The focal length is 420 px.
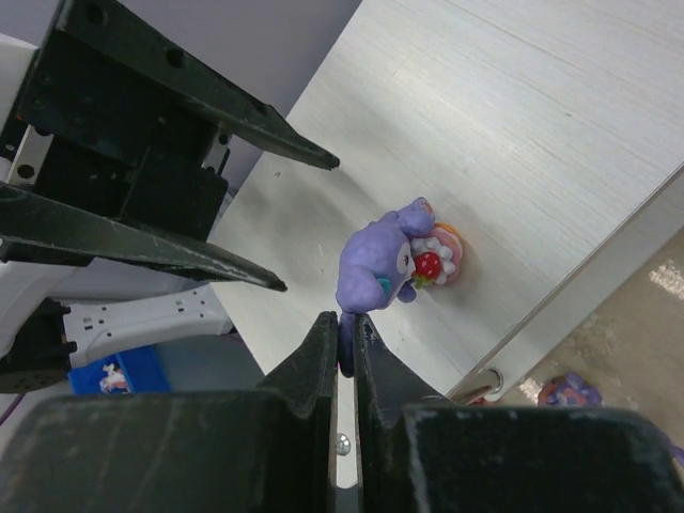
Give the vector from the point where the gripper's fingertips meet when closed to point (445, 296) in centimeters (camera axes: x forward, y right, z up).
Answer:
(5.9, 4.8, 0.1)

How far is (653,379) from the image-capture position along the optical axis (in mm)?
436

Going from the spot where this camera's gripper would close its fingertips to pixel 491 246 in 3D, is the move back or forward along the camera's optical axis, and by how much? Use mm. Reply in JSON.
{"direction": "forward", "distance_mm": 49}

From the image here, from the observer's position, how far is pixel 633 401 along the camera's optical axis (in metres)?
0.444

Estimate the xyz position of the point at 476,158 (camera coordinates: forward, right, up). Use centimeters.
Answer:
(20.6, 6.2, 5.1)

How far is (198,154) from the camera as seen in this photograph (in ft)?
0.737

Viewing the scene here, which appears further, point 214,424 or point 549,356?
point 549,356

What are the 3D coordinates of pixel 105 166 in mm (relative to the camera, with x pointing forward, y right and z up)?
(197, -116, 46)

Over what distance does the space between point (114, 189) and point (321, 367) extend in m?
0.167

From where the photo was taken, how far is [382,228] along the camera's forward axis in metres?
0.169

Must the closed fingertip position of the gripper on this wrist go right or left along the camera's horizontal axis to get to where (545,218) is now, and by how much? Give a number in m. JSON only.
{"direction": "right", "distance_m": 0.088}

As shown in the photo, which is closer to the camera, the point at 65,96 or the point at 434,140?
the point at 65,96

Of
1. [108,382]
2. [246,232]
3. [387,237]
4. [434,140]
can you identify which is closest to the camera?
[387,237]

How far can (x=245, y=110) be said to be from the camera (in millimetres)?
184

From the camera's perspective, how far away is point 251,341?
0.279m

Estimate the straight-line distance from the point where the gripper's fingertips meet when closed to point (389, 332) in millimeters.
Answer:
80

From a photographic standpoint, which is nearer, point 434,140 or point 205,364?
point 434,140

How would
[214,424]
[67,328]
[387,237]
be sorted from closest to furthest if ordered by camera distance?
[214,424]
[387,237]
[67,328]

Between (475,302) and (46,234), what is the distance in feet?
0.613

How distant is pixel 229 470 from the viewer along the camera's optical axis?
0.098 feet

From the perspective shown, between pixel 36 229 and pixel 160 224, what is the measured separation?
2.27 inches

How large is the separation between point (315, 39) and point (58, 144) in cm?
65.7

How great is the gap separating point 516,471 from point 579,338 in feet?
1.699

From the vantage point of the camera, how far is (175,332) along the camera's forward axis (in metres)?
0.527

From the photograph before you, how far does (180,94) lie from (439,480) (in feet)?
0.636

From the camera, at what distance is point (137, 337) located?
494 millimetres

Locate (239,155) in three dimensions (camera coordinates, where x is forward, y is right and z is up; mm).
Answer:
(774, -204, 198)
